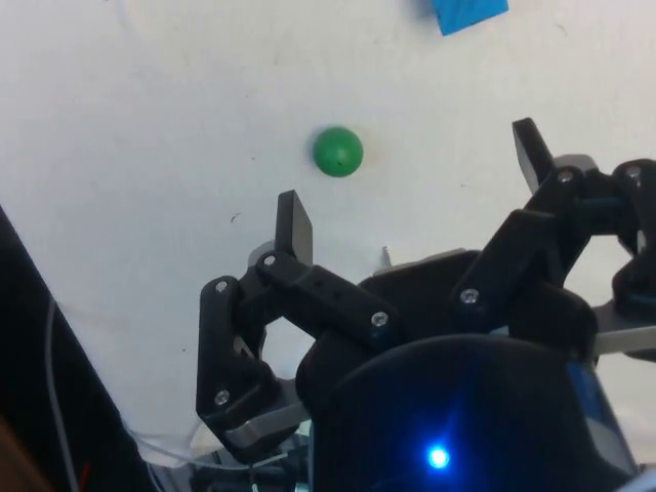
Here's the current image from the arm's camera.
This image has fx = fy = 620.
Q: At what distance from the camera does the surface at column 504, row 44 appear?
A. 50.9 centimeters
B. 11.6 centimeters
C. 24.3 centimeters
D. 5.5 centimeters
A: A
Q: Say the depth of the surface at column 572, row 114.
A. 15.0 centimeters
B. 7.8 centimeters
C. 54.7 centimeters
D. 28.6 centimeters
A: C
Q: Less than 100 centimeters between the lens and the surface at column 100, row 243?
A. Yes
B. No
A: A
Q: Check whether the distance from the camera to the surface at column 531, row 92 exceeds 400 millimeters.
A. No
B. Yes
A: B
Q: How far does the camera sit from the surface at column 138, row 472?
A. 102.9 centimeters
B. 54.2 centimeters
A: A
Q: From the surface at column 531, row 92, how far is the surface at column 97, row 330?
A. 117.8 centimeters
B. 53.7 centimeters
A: B
